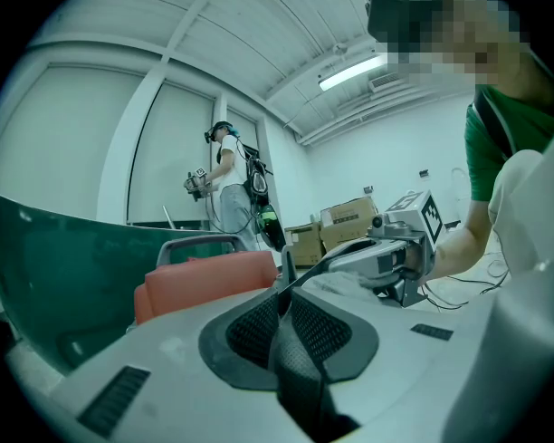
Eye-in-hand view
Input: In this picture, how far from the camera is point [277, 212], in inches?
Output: About 73.8 in.
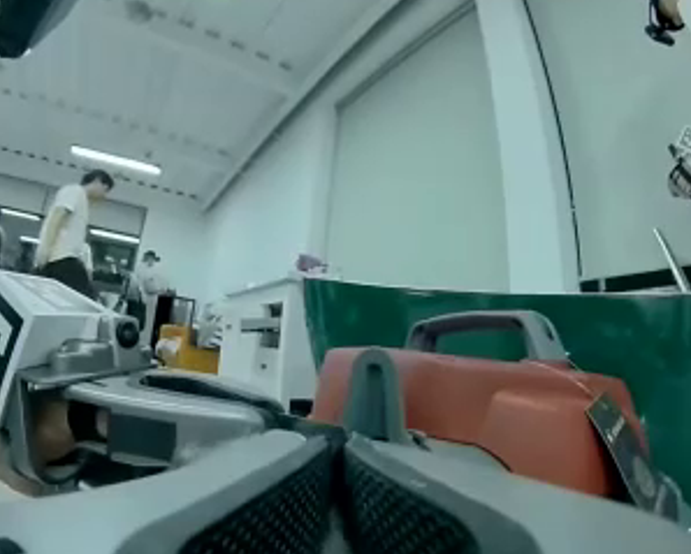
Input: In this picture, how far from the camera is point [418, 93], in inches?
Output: About 82.3 in.
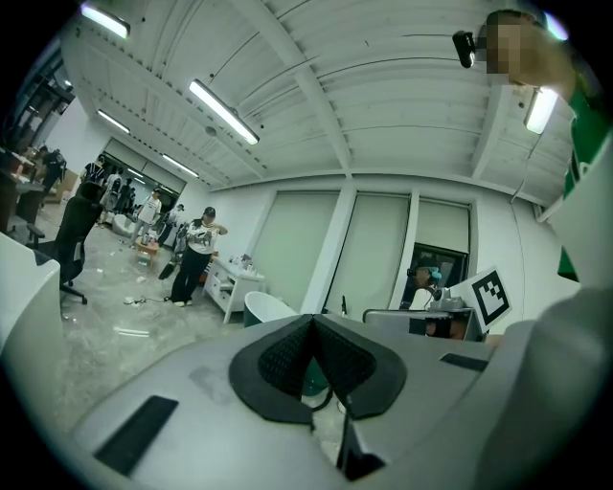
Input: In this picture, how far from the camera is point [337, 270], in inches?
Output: About 76.4 in.
